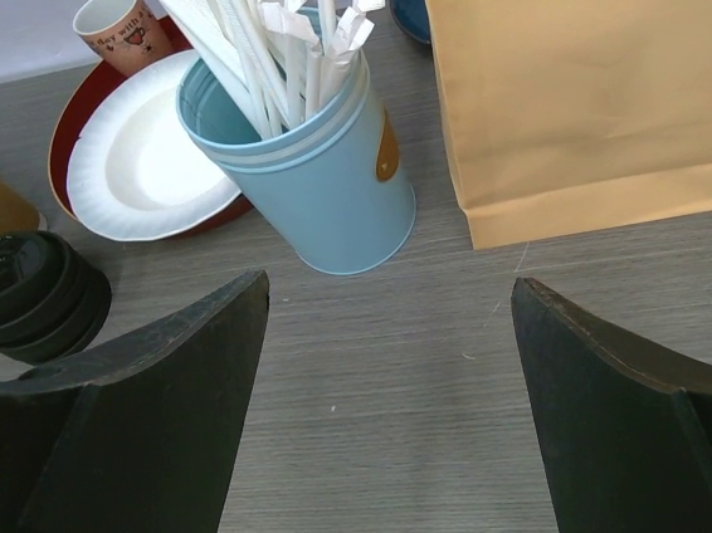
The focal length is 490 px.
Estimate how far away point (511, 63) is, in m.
0.204
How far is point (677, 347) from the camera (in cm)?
29.7
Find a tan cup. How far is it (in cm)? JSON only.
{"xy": [116, 24], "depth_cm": 44.1}
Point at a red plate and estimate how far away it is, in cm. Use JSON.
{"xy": [102, 81], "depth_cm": 53.6}
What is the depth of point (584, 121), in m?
0.240
